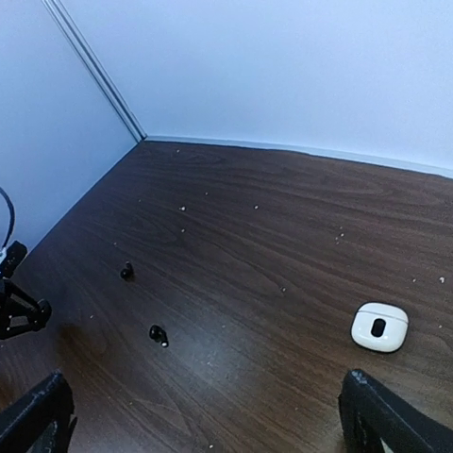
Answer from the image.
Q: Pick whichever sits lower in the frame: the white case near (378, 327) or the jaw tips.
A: the jaw tips
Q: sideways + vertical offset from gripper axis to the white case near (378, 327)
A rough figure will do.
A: 16 centimetres to the right and 10 centimetres down
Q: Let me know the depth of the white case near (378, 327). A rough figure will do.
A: 25 centimetres
